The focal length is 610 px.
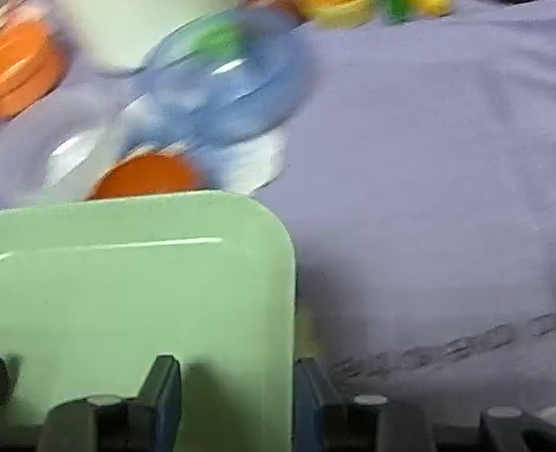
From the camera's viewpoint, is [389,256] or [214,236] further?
[389,256]

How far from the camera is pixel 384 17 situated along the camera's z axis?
42.8cm

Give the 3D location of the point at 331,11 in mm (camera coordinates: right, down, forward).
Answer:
(39, -152, 420)

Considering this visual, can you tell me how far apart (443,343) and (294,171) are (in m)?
0.141

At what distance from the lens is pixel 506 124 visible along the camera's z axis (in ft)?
1.115

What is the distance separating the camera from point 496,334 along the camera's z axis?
263 mm

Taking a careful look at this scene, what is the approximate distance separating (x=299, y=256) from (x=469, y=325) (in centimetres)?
9.6

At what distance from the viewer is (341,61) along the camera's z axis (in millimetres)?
410

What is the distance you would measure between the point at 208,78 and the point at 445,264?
0.228 meters

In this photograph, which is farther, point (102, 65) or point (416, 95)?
point (102, 65)

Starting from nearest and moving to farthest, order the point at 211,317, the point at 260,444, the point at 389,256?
the point at 260,444
the point at 211,317
the point at 389,256

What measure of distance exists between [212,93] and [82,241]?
245 millimetres

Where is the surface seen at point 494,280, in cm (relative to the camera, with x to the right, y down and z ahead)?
(10.4, 2.6, 28.1)

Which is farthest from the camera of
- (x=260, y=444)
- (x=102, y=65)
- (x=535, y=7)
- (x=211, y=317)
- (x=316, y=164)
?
(x=102, y=65)

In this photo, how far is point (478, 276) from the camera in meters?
0.285

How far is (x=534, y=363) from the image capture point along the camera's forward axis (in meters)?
0.248

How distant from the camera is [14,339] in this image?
0.595 ft

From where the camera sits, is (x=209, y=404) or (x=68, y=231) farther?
(x=68, y=231)

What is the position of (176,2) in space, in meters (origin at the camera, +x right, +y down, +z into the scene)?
(-0.074, -0.167, 0.433)

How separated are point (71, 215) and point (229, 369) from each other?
0.250 ft

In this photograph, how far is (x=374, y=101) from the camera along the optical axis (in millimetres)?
378

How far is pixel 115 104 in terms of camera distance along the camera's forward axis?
0.451m

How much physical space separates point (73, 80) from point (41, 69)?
3.0 cm
